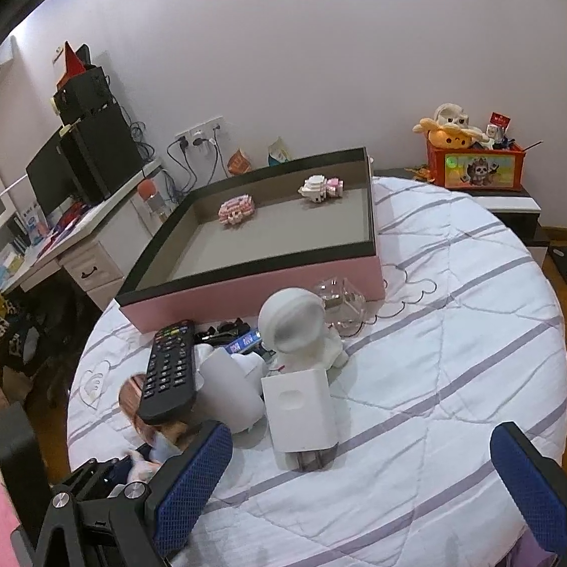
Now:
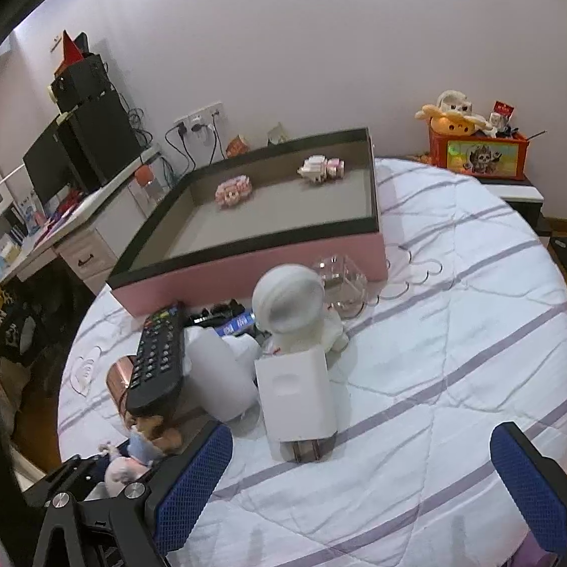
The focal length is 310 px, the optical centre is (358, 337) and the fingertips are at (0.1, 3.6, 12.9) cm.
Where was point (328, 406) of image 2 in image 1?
[330, 419]
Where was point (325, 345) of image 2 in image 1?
[326, 363]
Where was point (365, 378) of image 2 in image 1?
[363, 393]
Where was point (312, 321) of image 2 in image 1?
[314, 340]
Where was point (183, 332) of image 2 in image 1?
[193, 349]
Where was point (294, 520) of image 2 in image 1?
[298, 524]
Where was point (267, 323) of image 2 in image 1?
[272, 343]
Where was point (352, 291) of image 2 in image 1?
[351, 311]
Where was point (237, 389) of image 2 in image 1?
[246, 403]
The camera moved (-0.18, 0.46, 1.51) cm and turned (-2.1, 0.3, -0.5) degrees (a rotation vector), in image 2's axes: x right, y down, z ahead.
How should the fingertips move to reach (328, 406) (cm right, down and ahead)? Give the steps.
Same point in image 1: (330, 419)
Lens distortion: small
With the camera's turn undone = (330, 419) rotated by (2.1, -0.3, 0.5) degrees = (328, 407)
Parallax in y = 407 - 406 = 1 px, too small to triangulate
Depth ≈ 17.1 cm
Right of the camera = (x - centre x) · depth / focal length = (328 - 358) · 17.1 / 310 = -1.7 cm
Down from the camera = (y - centre y) · depth / focal length = (406 - 337) · 17.1 / 310 = 3.8 cm
From the fingertips = (right, down, depth) - fingertips = (-1.7, 3.8, 17.1) - (0.1, 3.6, 12.9) = (-1.8, 0.2, 4.2) cm
Between the fingers? no
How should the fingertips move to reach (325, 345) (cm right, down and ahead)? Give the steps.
Same point in image 1: (326, 363)
Lens distortion: small
With the camera's turn undone = (326, 363) rotated by (2.1, -0.3, 0.5) degrees = (324, 351)
Parallax in y = 351 - 345 = 6 px, too small to triangulate
Depth ≈ 19.8 cm
Right of the camera = (x - centre x) · depth / focal length = (325 - 358) · 19.8 / 310 = -2.1 cm
Down from the camera = (y - centre y) · depth / focal length = (345 - 337) · 19.8 / 310 = 0.5 cm
From the fingertips = (right, down, depth) - fingertips = (-2.1, 0.5, 19.8) - (0.1, 3.6, 12.9) = (-2.2, -3.1, 6.9) cm
Between the fingers? no
